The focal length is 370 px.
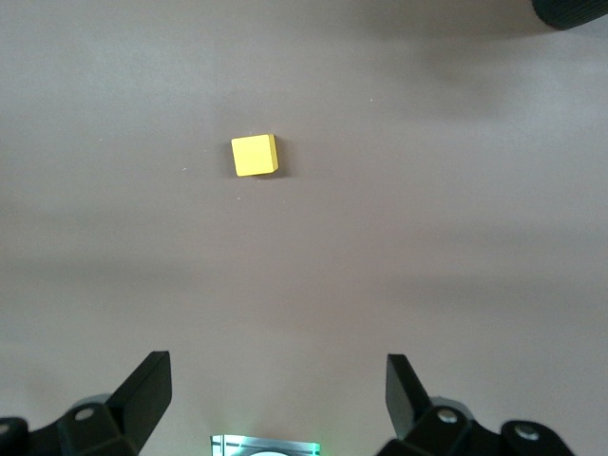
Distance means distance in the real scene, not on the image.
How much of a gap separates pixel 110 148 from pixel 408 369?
21.63 inches

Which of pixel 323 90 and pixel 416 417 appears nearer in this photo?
pixel 416 417

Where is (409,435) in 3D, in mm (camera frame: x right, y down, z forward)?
(28, 55, 97)

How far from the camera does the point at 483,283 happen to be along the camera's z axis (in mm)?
555

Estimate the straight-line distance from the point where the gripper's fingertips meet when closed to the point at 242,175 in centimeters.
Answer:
35.7

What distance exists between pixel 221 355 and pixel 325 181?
13.40 inches

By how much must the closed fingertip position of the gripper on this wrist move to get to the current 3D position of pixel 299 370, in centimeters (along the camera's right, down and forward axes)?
(0.0, 17.6, 45.2)

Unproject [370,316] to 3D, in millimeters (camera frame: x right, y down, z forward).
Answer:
(102, 138, 582)

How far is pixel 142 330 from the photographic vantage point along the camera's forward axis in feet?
2.021

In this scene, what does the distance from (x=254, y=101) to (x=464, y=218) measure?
0.344m

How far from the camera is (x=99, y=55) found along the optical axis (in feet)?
1.665

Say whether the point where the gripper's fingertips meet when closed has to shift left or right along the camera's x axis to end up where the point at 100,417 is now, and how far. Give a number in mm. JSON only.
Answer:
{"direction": "left", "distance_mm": 50}

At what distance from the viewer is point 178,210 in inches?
21.96

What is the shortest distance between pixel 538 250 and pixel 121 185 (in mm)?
630

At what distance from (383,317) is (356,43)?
1.319 ft

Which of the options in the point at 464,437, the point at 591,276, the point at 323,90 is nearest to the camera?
the point at 464,437

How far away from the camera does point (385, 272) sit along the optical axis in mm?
561

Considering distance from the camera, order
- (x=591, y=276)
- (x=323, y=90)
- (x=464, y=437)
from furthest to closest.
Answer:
(x=591, y=276) > (x=323, y=90) > (x=464, y=437)

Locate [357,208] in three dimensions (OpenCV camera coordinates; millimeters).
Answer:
(75, -31, 539)

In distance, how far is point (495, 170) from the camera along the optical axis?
0.512 metres

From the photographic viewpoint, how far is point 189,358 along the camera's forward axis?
0.625m

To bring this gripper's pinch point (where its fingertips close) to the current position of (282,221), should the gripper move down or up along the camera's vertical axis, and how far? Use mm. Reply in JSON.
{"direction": "up", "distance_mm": 71}

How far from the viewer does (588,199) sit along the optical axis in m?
0.514

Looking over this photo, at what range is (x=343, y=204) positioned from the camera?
539mm

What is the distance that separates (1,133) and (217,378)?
1.671 ft

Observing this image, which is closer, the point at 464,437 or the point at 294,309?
the point at 464,437

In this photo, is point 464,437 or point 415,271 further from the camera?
point 415,271
